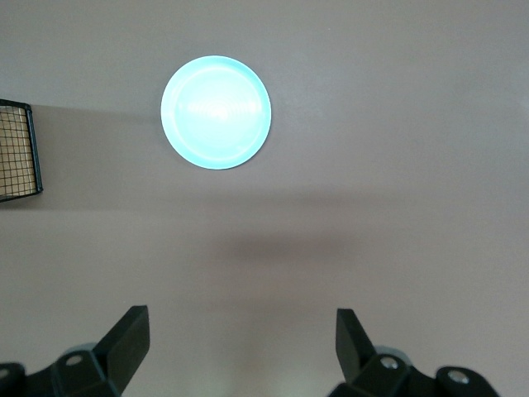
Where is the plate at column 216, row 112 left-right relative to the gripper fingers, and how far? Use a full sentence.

I need to move sideways to line up with the plate at column 216, row 112, and the move is 7.2 cm left.

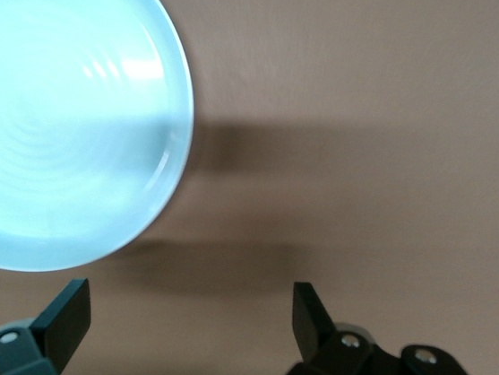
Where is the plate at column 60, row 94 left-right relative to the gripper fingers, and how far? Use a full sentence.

I need to move sideways to line up with the plate at column 60, row 94, and the move is 7.6 cm left.

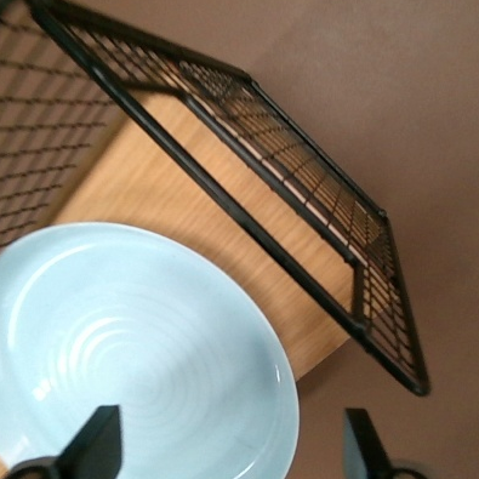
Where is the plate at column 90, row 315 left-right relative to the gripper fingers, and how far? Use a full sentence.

I need to move sideways to line up with the plate at column 90, row 315, and the move is 7.7 cm left.

